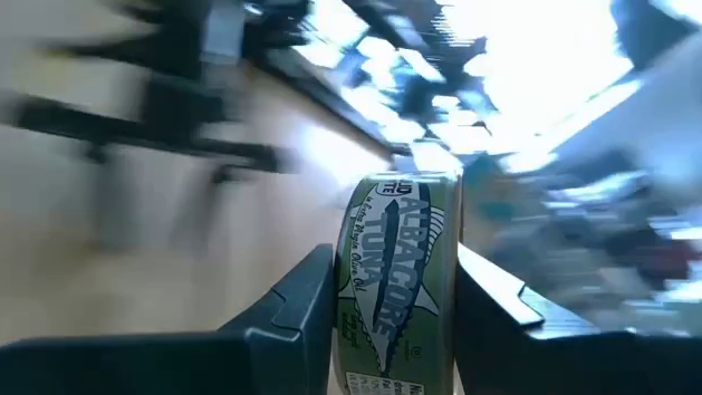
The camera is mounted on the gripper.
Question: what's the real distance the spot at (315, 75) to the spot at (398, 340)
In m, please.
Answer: 0.655 meters

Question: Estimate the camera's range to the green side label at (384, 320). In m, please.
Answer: 0.082 meters

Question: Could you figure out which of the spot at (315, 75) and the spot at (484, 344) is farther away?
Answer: the spot at (315, 75)

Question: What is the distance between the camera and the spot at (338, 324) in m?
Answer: 0.087 meters

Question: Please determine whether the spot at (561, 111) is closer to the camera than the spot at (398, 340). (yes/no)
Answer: no

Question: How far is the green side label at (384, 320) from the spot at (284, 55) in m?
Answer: 0.612 meters

